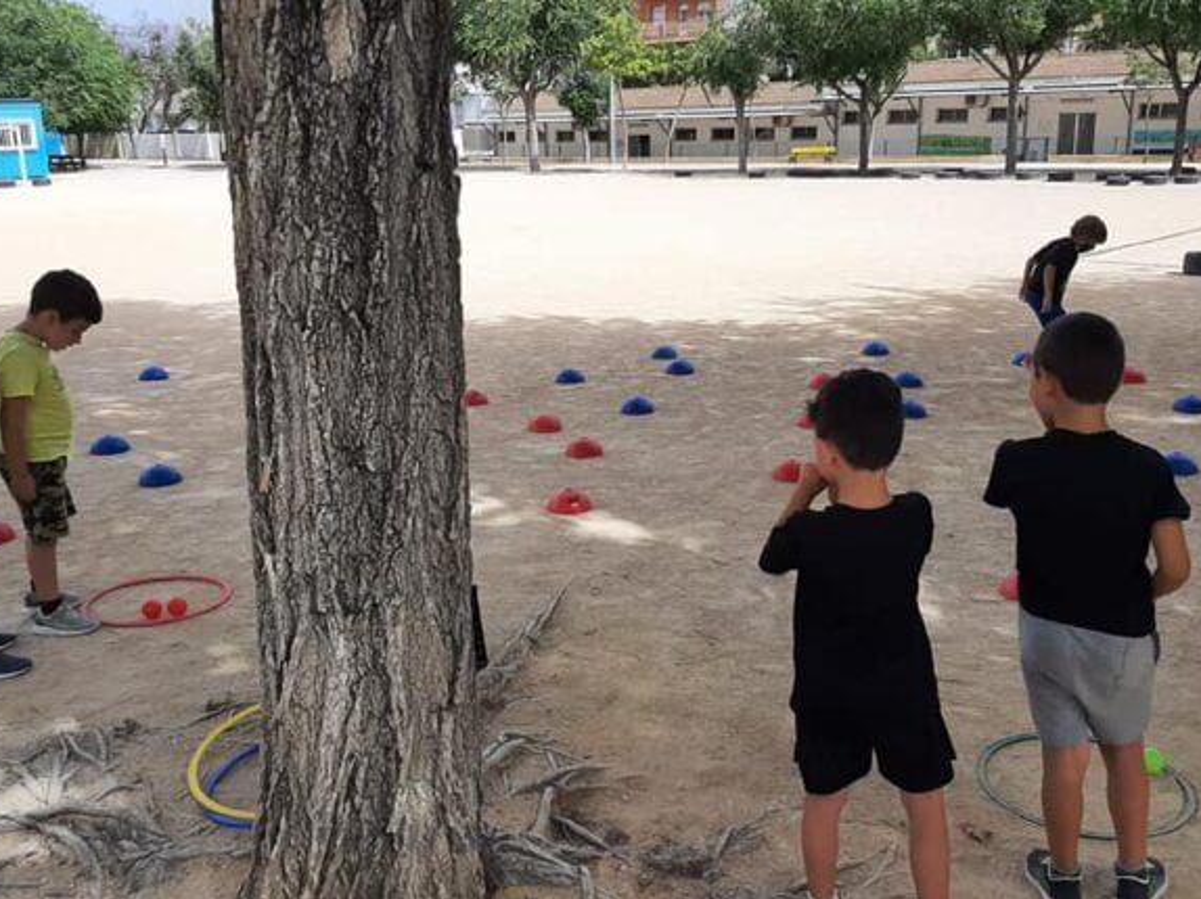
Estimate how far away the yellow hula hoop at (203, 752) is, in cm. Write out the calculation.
Opposite edges: (253, 703), (247, 827)
True size ≈ 36.1 cm
Size in the image = √((253 − 247)² + (827 − 703)²) = 124 px
Focal length ≈ 1200 px
Depth = focal length × true size ÷ size in the image = 1200 × 36.1 ÷ 124 = 349.4 cm
